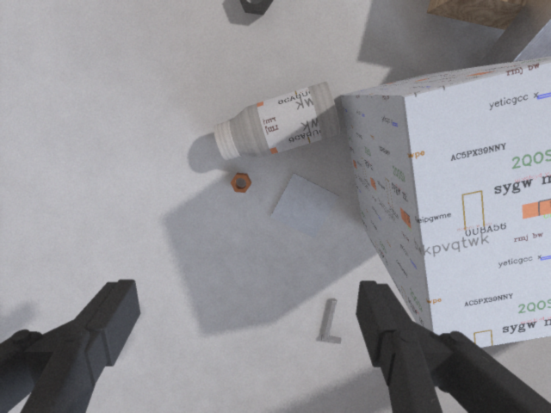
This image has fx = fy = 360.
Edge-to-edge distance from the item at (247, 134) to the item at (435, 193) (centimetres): 0.9
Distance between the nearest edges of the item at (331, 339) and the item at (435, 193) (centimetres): 7.8
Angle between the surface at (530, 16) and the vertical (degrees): 0
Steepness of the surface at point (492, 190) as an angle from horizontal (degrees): 0
